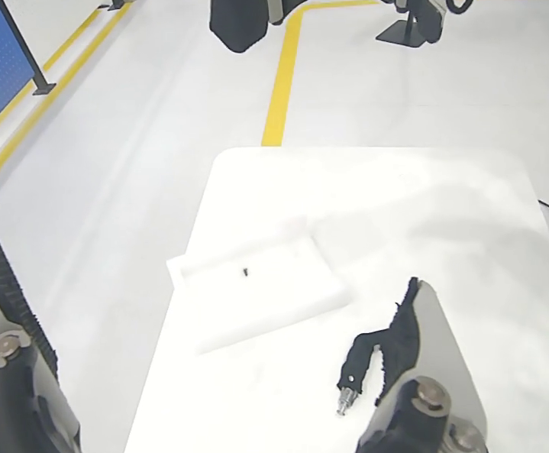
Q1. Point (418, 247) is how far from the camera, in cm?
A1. 65.1 cm

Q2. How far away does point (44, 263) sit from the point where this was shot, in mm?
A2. 1439 mm

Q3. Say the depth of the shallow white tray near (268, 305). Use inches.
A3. 22.7 in

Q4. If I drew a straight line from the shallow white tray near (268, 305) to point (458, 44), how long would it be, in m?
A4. 2.418 m

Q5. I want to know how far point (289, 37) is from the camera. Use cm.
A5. 262.6 cm

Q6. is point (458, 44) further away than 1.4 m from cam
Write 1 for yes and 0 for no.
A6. 1

